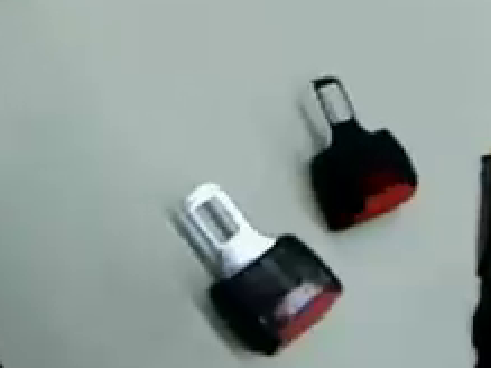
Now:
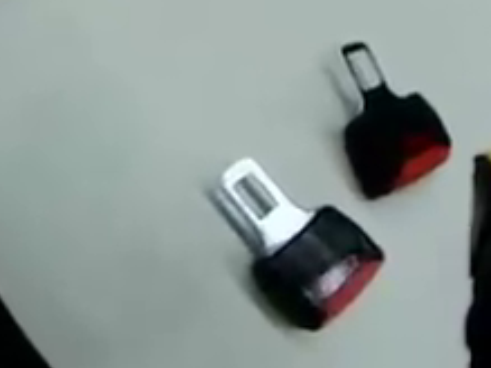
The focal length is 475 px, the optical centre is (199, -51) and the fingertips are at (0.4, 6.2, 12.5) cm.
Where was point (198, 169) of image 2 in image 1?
[164, 191]
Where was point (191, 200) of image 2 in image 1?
[155, 221]
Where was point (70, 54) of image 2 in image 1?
[47, 71]
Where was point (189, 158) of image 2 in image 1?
[158, 179]
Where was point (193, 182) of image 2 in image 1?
[158, 204]
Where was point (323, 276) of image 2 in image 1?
[280, 302]
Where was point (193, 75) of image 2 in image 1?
[166, 99]
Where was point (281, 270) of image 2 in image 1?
[239, 294]
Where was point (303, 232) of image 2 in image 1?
[263, 258]
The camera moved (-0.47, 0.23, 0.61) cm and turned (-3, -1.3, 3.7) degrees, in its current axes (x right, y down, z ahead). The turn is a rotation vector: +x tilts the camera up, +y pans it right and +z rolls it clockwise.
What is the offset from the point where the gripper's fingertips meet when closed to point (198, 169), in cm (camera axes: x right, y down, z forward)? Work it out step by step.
In image 1: (164, 191)
Lens distortion: too large to triangulate
Estimated depth ≈ 20.9 cm
Right of the camera ≈ 0.0 cm
Down from the camera ≈ 10.4 cm
From the fingertips = (right, down, depth) − fingertips = (0.0, 10.4, 20.9) − (0.4, 6.2, 12.5) = (-0.4, 4.2, 8.4) cm
Between the fingers? no
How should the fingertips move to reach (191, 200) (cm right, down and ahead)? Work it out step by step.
In image 1: (155, 221)
Lens distortion: too large to triangulate
Estimated depth ≈ 19.8 cm
Right of the camera ≈ -0.3 cm
Down from the camera ≈ 11.6 cm
From the fingertips = (right, down, depth) − fingertips = (-0.3, 11.6, 19.8) − (0.4, 6.2, 12.5) = (-0.7, 5.4, 7.3) cm
Between the fingers? no
